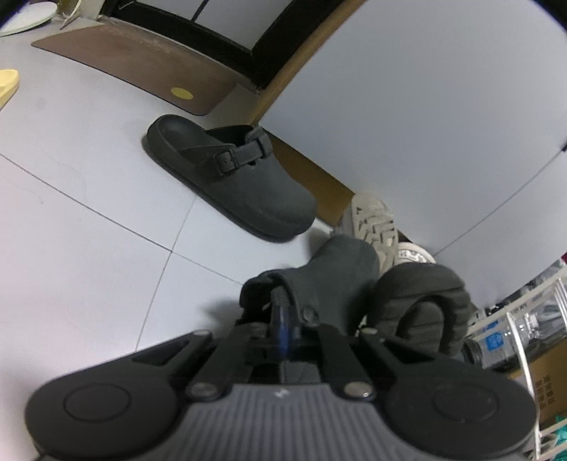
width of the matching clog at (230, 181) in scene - 0.126m.
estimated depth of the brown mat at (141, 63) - 0.448m.
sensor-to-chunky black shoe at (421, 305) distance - 0.198m.
